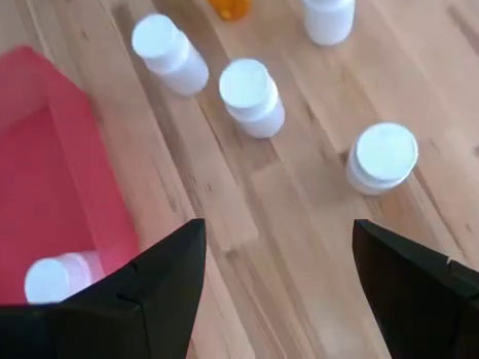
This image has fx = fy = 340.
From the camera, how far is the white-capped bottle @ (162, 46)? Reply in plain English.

Judging by eye, the white-capped bottle @ (162, 46) is 24.7 centimetres from the camera.

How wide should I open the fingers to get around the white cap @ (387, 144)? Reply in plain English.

Edge to edge, the white cap @ (387, 144) spans 3.5 centimetres.

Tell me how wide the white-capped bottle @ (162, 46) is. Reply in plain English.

Side to side, the width of the white-capped bottle @ (162, 46) is about 3.9 centimetres.

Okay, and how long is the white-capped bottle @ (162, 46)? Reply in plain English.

The real-world length of the white-capped bottle @ (162, 46) comes to approximately 7.6 centimetres.

